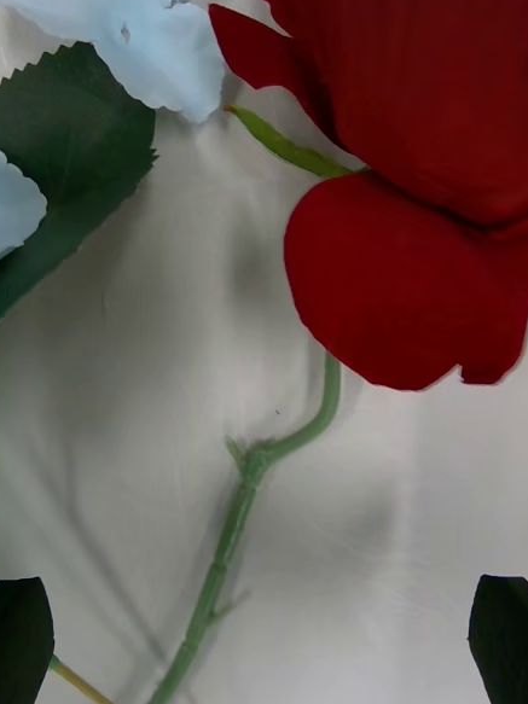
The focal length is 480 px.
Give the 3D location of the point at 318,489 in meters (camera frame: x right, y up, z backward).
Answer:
(0.016, -0.040, -0.139)

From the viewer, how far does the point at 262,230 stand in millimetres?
117

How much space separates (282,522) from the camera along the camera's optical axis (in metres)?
0.143

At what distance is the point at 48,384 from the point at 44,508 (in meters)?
0.043

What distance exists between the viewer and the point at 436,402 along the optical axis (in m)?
0.129

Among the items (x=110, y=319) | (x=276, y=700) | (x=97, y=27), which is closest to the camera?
(x=97, y=27)

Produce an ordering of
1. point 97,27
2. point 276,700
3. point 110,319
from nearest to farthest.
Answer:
point 97,27 < point 110,319 < point 276,700

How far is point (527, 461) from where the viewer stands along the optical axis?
0.440 feet

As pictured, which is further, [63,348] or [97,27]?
[63,348]

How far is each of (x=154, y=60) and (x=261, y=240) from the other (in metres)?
0.046

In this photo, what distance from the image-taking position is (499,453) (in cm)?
13.3

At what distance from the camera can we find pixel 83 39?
0.339 feet

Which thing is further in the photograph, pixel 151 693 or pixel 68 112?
pixel 151 693

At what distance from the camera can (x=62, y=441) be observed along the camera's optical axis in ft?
0.450

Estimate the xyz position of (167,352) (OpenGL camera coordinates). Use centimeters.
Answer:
(-2.6, 0.0, -12.8)

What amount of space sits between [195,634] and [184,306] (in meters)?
0.114

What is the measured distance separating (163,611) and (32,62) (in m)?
0.162

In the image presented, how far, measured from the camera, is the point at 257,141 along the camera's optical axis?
0.111m

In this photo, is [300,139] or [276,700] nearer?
[300,139]

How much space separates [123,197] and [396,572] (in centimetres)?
13.5

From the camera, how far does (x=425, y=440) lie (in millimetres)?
133

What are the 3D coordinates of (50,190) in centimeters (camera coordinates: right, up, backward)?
(-5.2, 4.0, -11.4)

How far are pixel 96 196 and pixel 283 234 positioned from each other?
0.046m
